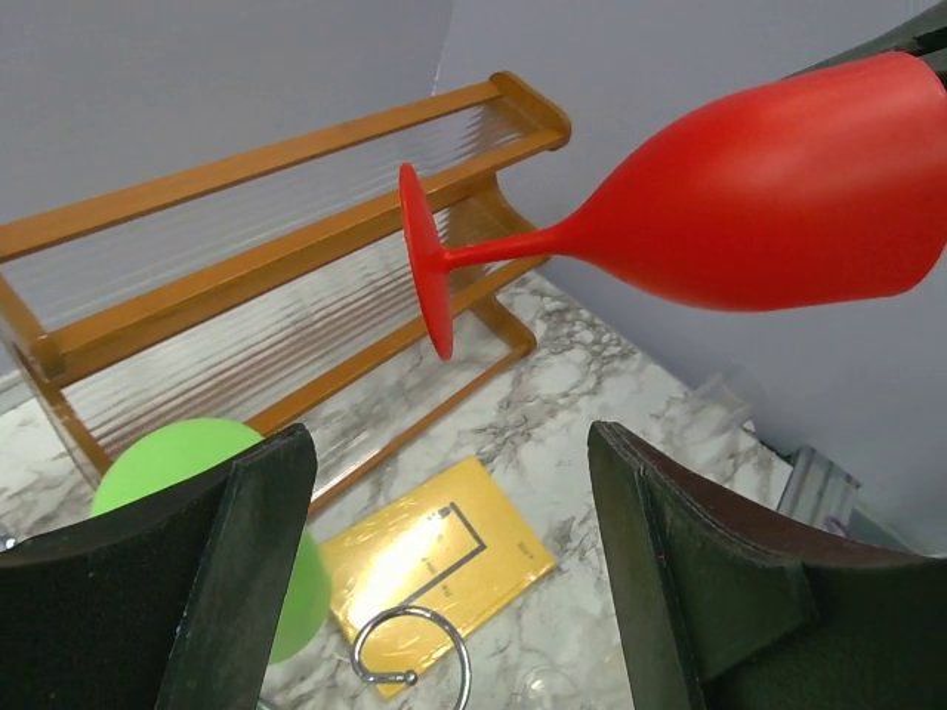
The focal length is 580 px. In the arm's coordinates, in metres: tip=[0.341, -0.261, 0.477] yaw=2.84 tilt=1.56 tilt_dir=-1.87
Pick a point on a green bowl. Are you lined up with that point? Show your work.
Green bowl: pixel (182, 450)
Going straight down, the gripper lands: below the picture
Offset right in the picture ≈ -0.090 m
Offset up in the picture ≈ 0.048 m
Picture right, in the arm's axes = (cos(yaw), sin(yaw)) = (cos(2.84), sin(2.84)) = (-0.955, 0.297)
Picture up, in the arm's axes = (-sin(yaw), cos(yaw)) = (-0.297, -0.955)
Move = offset right × picture right + offset up × picture up = -0.090 × (-0.955, 0.297) + 0.048 × (-0.297, -0.955) = (0.072, -0.073) m
Goal = tip + move = (0.341, -0.261) + (0.072, -0.073) = (0.413, -0.334) m
Length of the move = √(0.072² + (-0.073)²) = 0.103 m
Lined up (within 0.02 m)? 0.103 ≥ 0.02, so no
